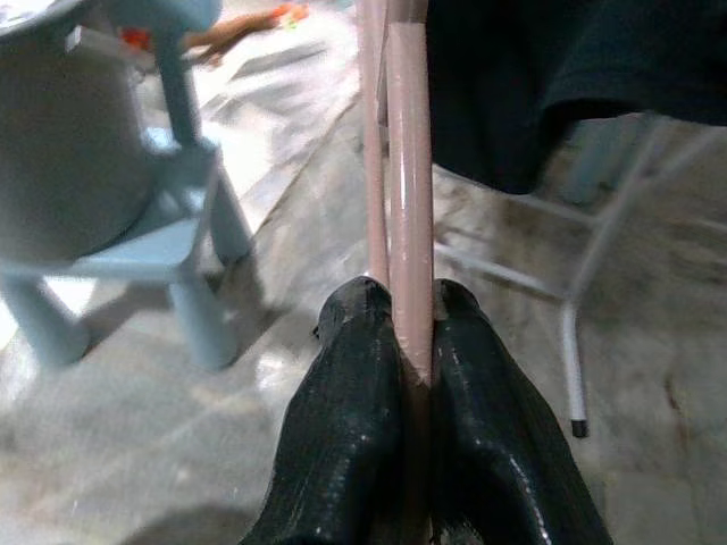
### Seen from the camera, which is farther off, pixel [298, 288] or pixel [219, 513]?
Pixel [298, 288].

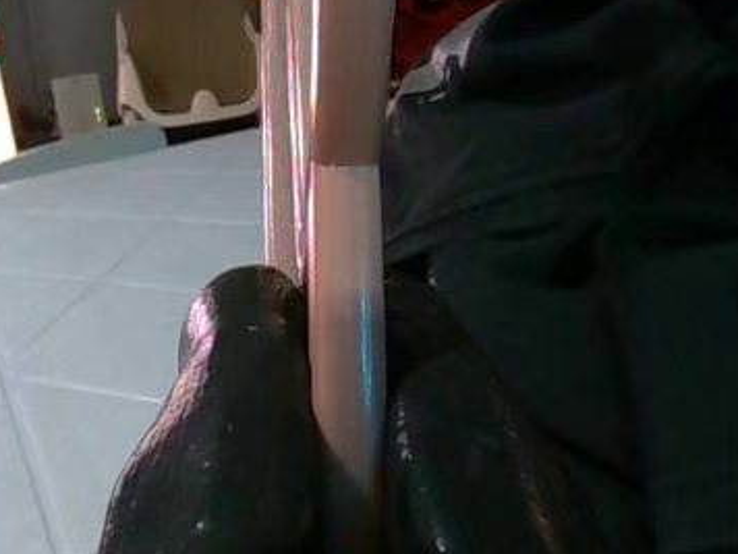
### Seen from the camera, which is farther off, pixel [341, 318] or pixel [1, 548]?
Pixel [1, 548].

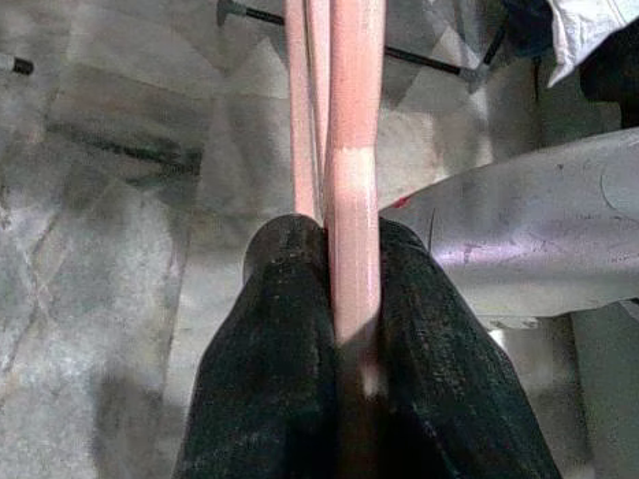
### Seen from the camera, which is farther off, the pink bars located at [352, 85] or pixel [156, 43]?
Pixel [156, 43].

